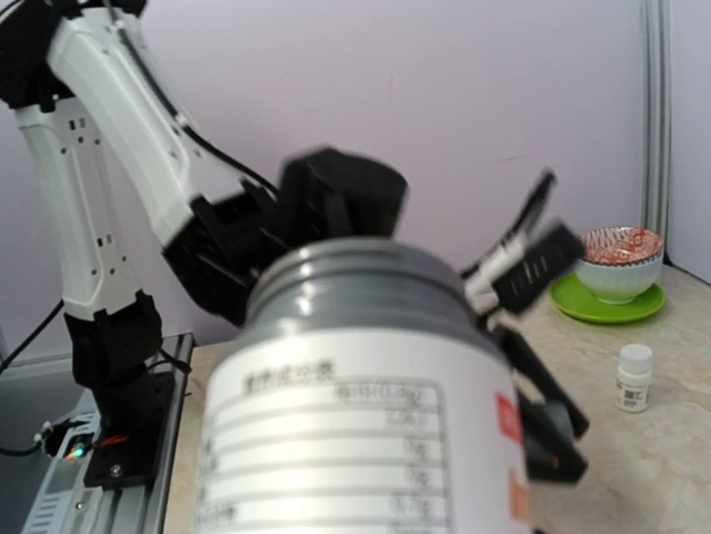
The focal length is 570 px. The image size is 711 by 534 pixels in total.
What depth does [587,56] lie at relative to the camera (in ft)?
2.49

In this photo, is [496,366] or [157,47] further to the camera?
[157,47]

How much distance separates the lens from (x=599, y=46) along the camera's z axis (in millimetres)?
757

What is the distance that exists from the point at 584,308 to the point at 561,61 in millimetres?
351

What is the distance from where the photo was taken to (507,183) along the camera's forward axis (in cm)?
79.9

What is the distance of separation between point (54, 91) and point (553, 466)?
0.45 meters

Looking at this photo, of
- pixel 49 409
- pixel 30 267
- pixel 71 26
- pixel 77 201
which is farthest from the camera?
pixel 30 267

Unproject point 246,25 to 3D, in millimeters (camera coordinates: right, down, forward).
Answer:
(-129, -300, 665)

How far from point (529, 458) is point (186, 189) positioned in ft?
0.85

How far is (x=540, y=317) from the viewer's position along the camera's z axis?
2.296 feet

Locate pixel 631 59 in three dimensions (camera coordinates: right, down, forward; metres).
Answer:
(0.424, -0.312, 0.772)

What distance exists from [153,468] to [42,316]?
36.2 cm

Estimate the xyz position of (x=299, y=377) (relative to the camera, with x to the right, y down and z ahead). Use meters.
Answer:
(-0.006, 0.014, 0.070)

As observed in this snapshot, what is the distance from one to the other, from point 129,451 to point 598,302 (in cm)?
58.9

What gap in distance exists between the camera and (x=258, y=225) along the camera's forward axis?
0.37m

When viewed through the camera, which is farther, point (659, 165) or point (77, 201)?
point (659, 165)

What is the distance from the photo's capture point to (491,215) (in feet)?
2.66

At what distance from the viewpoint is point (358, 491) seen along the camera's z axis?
0.200ft

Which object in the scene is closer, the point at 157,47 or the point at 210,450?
the point at 210,450

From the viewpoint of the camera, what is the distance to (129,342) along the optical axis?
0.52 meters

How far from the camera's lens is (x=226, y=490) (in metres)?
0.07

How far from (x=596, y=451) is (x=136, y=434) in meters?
0.44

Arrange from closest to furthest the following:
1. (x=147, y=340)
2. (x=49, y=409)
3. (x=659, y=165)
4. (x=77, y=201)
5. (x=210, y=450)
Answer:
(x=210, y=450)
(x=77, y=201)
(x=147, y=340)
(x=49, y=409)
(x=659, y=165)
